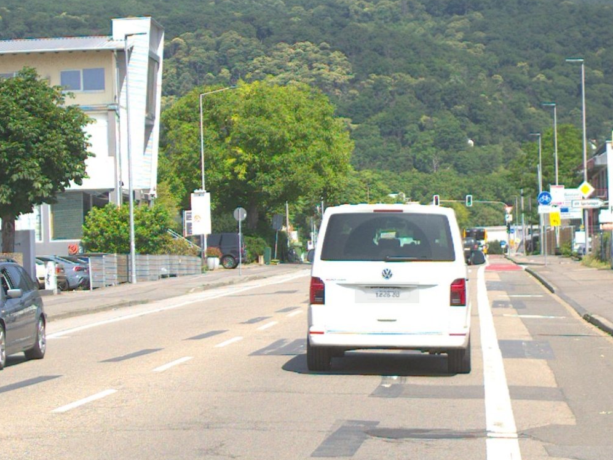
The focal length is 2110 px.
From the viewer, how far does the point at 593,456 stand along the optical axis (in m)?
15.6

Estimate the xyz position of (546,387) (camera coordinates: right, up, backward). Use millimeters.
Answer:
(2551, -1661, -22444)

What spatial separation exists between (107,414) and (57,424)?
102cm

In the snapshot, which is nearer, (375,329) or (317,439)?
(317,439)

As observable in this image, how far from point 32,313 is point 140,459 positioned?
12.6 m

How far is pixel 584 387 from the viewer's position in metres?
22.7

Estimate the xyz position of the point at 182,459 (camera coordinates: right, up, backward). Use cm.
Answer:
(-88, -163, -1498)

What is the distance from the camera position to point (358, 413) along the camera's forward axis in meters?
18.8

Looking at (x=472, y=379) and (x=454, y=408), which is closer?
(x=454, y=408)

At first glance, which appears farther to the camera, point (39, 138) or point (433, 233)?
point (39, 138)

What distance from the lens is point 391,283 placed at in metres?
23.4

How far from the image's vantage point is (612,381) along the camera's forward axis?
23.5m

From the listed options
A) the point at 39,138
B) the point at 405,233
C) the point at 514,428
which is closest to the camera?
the point at 514,428

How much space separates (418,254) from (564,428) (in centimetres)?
570

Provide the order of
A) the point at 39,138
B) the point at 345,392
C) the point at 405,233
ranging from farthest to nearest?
1. the point at 39,138
2. the point at 405,233
3. the point at 345,392

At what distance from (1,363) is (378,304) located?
6.84m

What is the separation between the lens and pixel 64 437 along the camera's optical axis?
54.6ft

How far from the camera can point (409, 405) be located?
19.9m

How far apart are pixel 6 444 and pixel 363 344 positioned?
26.1 ft

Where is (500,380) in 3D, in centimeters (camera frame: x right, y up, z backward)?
(215, -166, -2347)

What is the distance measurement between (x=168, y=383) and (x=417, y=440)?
21.7 feet

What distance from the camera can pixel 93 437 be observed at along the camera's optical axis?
16.7 meters

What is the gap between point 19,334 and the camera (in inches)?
1053
